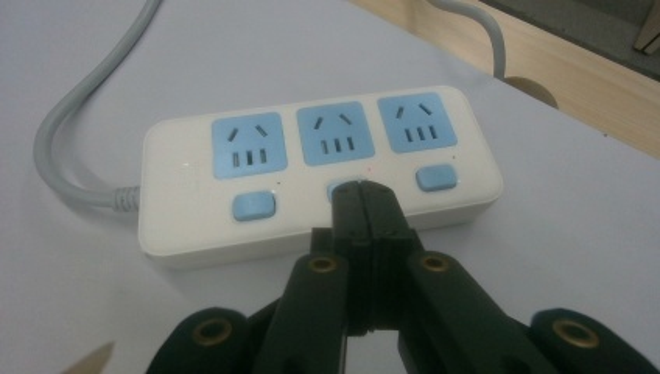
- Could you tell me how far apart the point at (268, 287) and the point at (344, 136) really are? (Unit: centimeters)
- Around 8.1 cm.
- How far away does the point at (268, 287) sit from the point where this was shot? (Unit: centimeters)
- I'd say 16.2 cm.
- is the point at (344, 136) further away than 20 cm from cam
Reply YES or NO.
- NO
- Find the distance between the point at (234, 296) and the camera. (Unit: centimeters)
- It's about 16.0 cm away.
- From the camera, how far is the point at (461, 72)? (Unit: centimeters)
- That's 22.6 cm.
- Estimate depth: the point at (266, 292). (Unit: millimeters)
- The depth is 161 mm.
